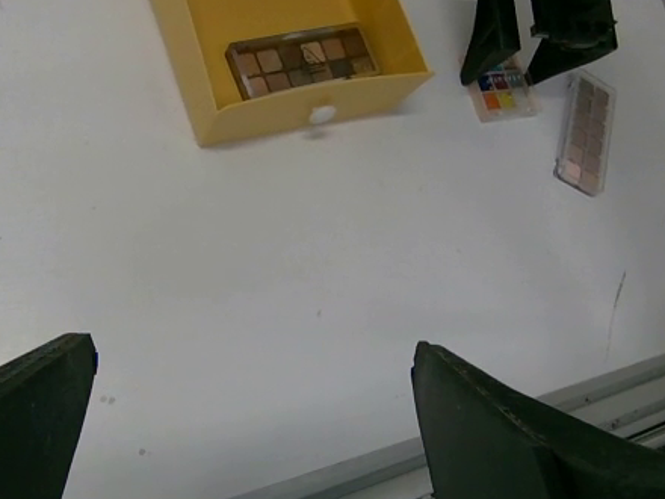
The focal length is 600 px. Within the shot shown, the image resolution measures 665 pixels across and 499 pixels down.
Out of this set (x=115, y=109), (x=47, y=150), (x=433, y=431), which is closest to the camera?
(x=433, y=431)

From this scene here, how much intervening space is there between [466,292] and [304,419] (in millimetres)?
182

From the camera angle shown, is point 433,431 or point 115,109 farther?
point 115,109

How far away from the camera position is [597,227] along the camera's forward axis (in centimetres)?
60.2

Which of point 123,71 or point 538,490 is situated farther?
point 123,71

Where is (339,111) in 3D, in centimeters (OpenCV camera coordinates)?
(0.4, -11.0, 48.3)

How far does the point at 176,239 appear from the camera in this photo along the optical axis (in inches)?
16.34

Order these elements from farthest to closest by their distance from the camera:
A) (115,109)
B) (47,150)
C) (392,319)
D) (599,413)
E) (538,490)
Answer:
(599,413) → (392,319) → (115,109) → (47,150) → (538,490)

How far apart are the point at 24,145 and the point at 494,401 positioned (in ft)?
1.255

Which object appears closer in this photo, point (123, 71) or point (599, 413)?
point (123, 71)

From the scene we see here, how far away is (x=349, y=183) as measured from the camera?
492mm

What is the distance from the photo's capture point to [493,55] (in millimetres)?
525

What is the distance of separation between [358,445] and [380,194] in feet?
0.664

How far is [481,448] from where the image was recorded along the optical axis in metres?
0.101

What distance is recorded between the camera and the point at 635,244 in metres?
0.618

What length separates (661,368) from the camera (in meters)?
0.589

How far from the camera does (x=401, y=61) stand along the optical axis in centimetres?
50.4

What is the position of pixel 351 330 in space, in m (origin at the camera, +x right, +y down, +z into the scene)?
(0.014, 0.062, 0.455)

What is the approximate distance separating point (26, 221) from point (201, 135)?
137 mm

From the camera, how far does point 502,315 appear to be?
1.709 feet

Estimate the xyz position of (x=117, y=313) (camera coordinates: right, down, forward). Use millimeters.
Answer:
(-144, 43, 383)

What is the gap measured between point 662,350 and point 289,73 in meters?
0.437

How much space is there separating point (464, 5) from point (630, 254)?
0.294 meters
